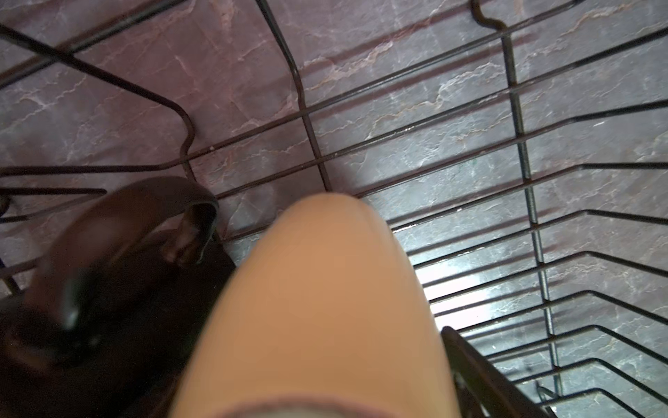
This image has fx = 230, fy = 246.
<question>Which is the far one, the surface at x=475, y=170 or the surface at x=76, y=258?
A. the surface at x=76, y=258
B. the surface at x=475, y=170</question>
<answer>B. the surface at x=475, y=170</answer>
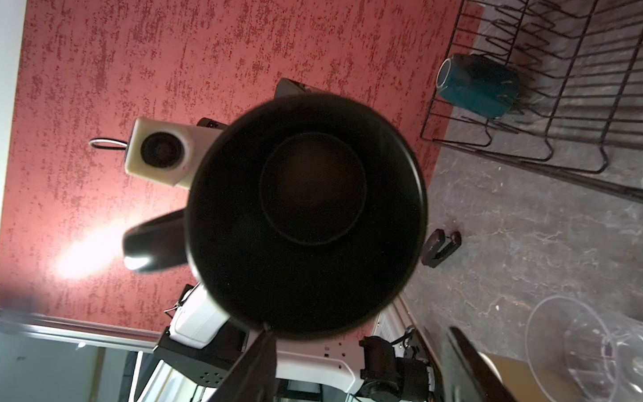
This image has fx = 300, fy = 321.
<question>Which is the far one, the surface at x=273, y=47 or the surface at x=429, y=367?
A. the surface at x=429, y=367
B. the surface at x=273, y=47</question>
<answer>B. the surface at x=273, y=47</answer>
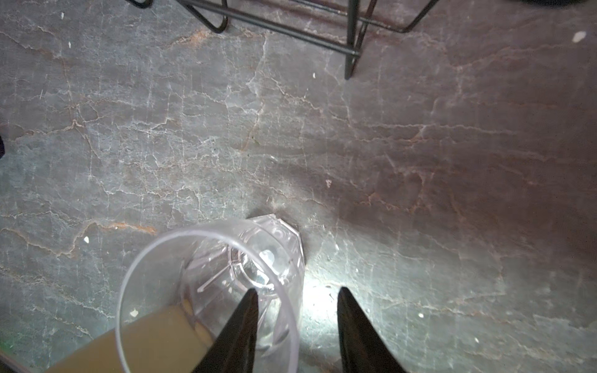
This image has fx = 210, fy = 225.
<question>Which is the far one, the surface at x=175, y=98 or the surface at x=348, y=78?
A. the surface at x=348, y=78
B. the surface at x=175, y=98</question>
<answer>B. the surface at x=175, y=98</answer>
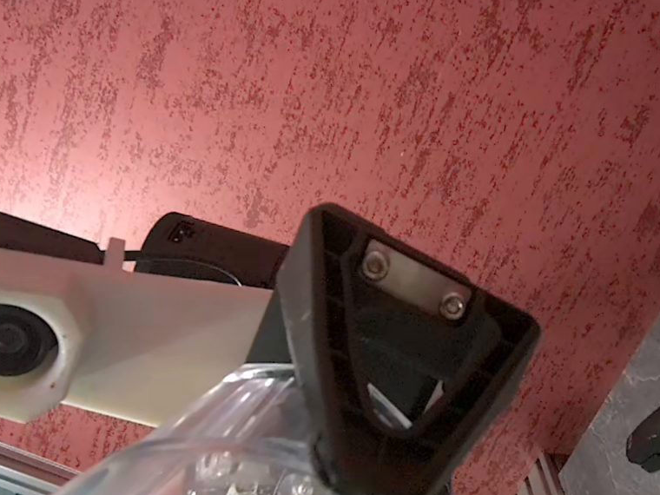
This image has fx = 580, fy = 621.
<question>Which is the far one, the surface at x=541, y=39 or the surface at x=452, y=321?
A. the surface at x=452, y=321
B. the surface at x=541, y=39</question>
<answer>B. the surface at x=541, y=39</answer>
